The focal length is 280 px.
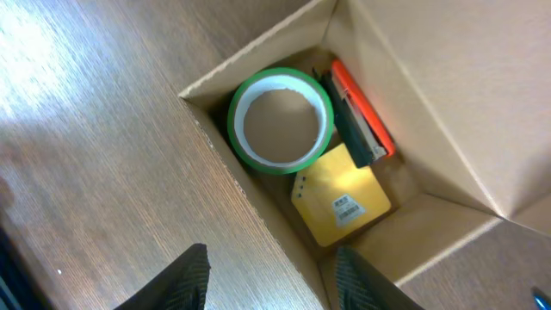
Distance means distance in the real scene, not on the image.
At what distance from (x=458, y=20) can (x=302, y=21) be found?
101 millimetres

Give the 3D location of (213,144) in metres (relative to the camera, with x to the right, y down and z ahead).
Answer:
(-0.042, -0.007, 0.195)

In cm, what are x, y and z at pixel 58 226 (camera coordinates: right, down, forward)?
(-23.6, 7.9, 30.5)

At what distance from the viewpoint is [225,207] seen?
29.3 cm

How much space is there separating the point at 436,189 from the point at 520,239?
0.402 feet

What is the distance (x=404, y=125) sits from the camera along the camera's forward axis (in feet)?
0.746

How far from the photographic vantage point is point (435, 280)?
285mm

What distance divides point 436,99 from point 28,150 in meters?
0.396

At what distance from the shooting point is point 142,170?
0.975ft

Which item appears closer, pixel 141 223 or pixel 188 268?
pixel 188 268

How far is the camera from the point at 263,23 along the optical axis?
0.284 meters

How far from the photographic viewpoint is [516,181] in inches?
7.17

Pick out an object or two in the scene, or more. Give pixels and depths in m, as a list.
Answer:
- yellow notepad (341, 205): 0.268 m
- green tape roll (280, 120): 0.286 m

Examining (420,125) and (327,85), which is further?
(327,85)

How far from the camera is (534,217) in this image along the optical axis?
0.568 feet

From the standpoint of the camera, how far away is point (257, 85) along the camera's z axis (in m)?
0.246

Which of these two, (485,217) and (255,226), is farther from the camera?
(255,226)

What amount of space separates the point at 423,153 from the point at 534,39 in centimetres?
10.0
